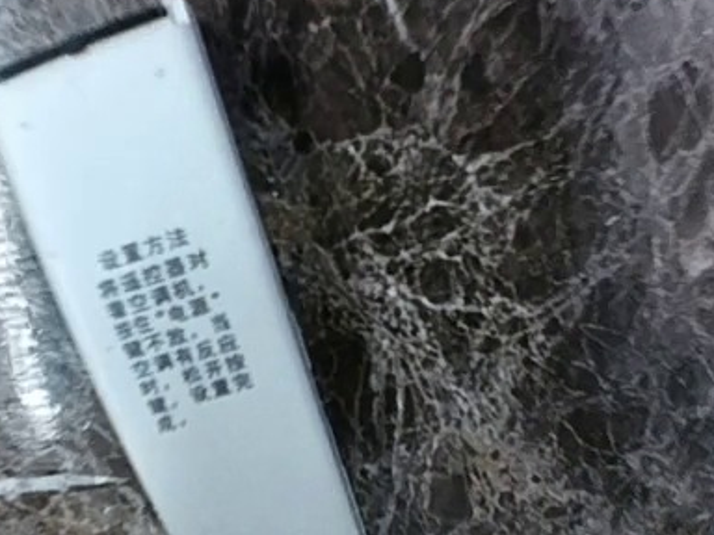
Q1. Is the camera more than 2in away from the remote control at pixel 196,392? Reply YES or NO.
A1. YES

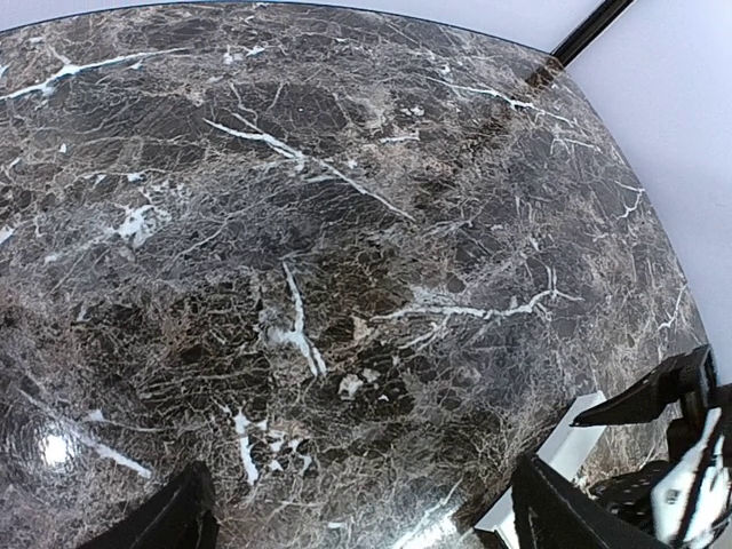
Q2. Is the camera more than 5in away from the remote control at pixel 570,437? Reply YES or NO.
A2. YES

